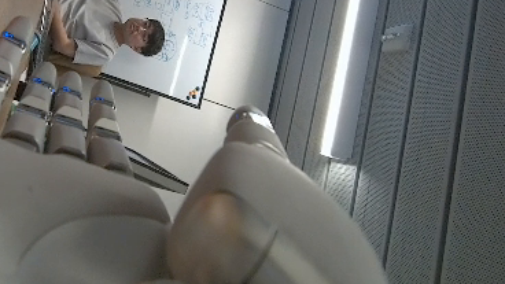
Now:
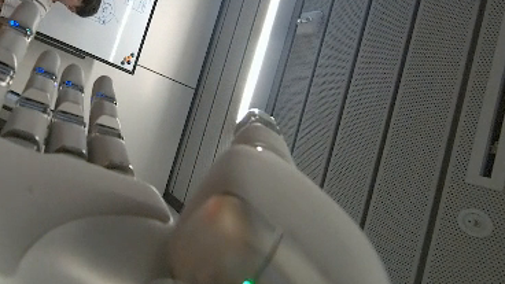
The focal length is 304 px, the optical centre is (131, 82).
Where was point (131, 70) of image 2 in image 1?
[196, 104]
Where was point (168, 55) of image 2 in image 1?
[233, 86]
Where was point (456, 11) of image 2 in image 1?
out of view
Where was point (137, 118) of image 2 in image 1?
[206, 154]
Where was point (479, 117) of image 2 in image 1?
out of view
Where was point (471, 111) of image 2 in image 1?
out of view
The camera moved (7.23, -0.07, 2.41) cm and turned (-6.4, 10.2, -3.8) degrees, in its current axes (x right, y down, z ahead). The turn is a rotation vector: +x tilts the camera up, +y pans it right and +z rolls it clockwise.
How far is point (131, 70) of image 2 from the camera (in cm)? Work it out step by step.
In image 1: (196, 104)
Lens distortion: small
Without the rotation = (196, 104) rotated by (6.4, -10.2, 3.8) degrees = (140, 72)
Parallax in x = 140 - 131 = 9 px, too small to triangulate
Depth ≈ 211.4 cm
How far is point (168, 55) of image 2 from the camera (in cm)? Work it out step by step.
In image 1: (233, 86)
Lens distortion: small
Without the rotation = (233, 86) rotated by (6.4, -10.2, 3.8) degrees = (176, 57)
Parallax in x = 176 - 168 = 8 px, too small to triangulate
Depth ≈ 241.7 cm
